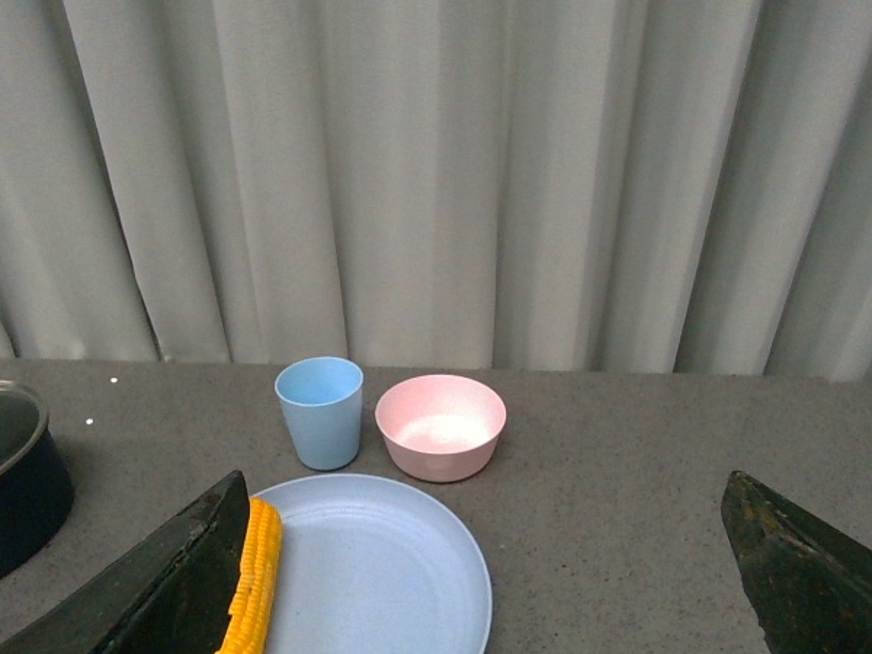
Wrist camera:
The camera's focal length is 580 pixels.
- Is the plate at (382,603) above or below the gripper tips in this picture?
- In the picture, the plate at (382,603) is below the gripper tips.
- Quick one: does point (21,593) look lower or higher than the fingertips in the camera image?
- In the camera image, point (21,593) appears lower than the fingertips.
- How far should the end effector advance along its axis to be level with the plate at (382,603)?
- 18.7 cm more.
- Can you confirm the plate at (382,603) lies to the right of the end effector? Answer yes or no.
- No
